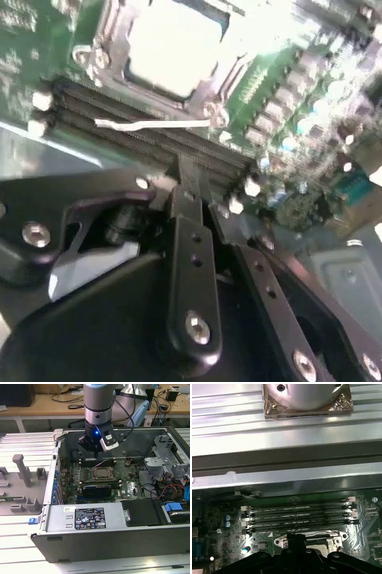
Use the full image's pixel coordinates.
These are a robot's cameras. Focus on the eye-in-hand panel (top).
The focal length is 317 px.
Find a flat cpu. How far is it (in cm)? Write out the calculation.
Position in the image: (173, 40)
Opposite edges: (133, 29), (214, 65)
Apparent size = sqrt((214 - 133)^2 + (65 - 29)^2) = 89 px
Actual size: about 4.8 cm
Depth = focal length * actual size / apparent size = 317 * 4.8 / 89 = 17.1 cm
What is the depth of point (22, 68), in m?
0.193
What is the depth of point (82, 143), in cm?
22.5
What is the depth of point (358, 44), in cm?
15.6
